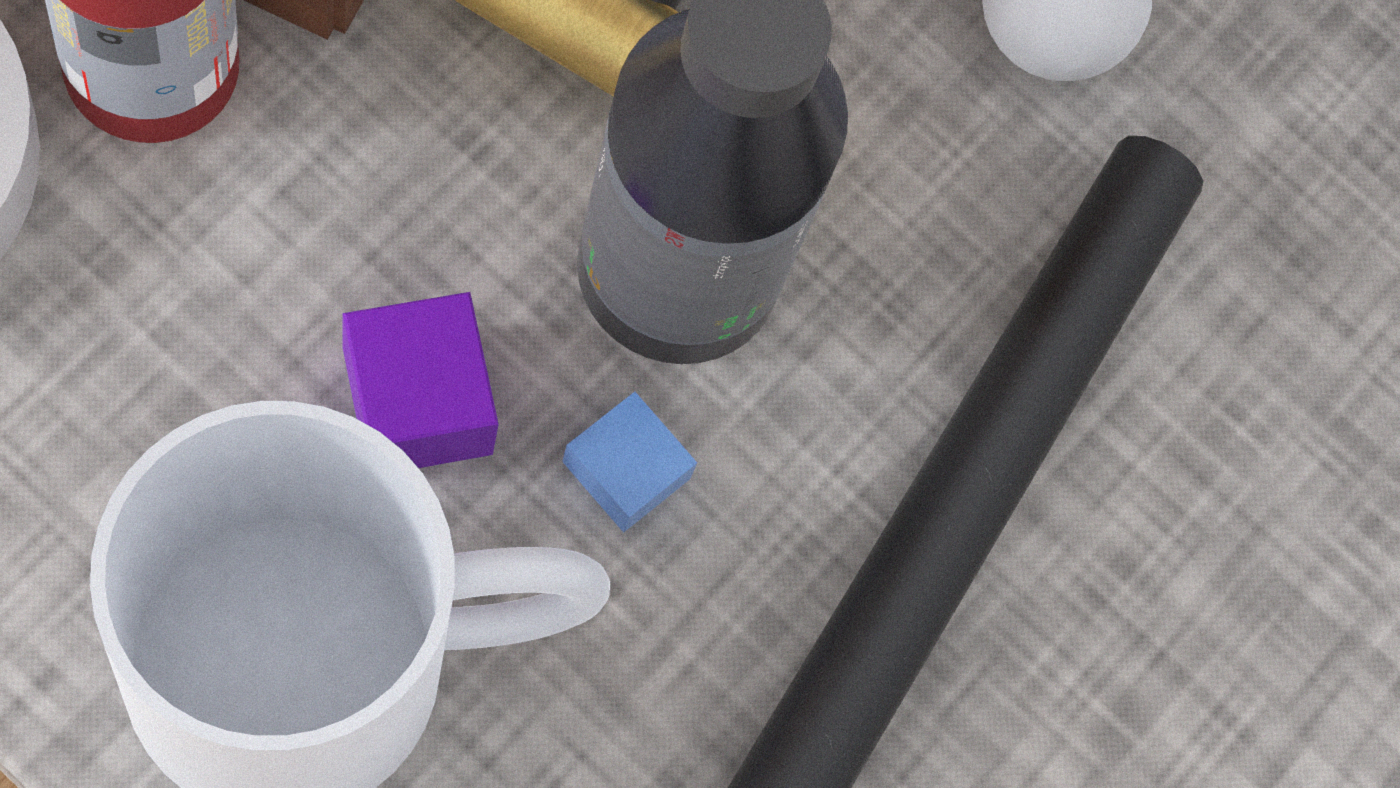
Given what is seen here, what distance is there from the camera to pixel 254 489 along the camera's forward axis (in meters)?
0.628

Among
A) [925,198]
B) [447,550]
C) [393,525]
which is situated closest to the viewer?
[447,550]

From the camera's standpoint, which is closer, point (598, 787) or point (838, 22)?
point (598, 787)

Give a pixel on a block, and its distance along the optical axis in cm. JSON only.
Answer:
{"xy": [629, 461], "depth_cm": 65.9}

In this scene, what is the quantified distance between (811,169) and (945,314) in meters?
0.116

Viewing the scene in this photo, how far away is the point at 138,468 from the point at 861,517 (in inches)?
7.56

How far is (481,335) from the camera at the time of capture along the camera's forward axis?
2.229 ft

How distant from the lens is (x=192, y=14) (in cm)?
62.7

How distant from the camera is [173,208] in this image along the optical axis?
0.680 metres

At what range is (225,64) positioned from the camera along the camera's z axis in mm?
670

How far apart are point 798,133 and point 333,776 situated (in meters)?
0.174

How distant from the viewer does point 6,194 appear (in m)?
0.650

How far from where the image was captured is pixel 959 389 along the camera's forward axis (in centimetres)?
69.1

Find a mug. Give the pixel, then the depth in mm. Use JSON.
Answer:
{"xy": [299, 598], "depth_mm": 649}

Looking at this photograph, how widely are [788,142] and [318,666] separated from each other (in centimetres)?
17.3

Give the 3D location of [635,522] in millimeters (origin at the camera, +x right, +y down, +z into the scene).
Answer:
(-16, 32, 668)

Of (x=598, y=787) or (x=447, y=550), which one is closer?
(x=447, y=550)

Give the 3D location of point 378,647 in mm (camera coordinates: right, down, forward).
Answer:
(-77, 60, 647)

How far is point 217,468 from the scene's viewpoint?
60.3cm
